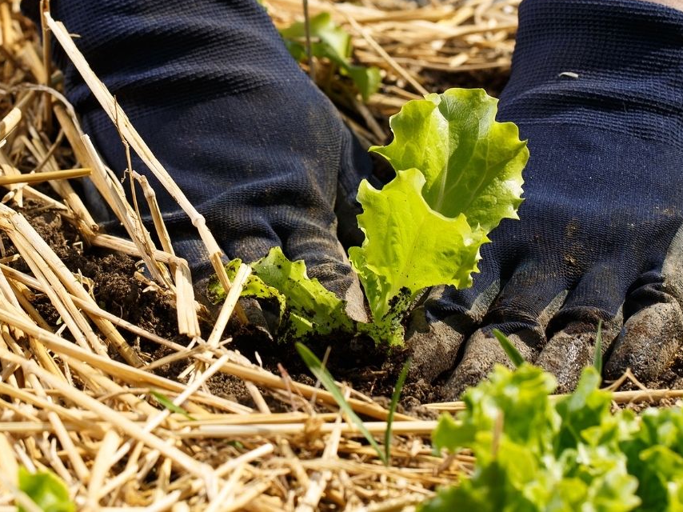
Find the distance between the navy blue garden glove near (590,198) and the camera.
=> 65.3 centimeters.
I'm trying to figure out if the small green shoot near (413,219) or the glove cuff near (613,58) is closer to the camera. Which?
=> the small green shoot
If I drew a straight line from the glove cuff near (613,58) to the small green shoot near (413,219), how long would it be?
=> Straight line: 18.0 centimeters.
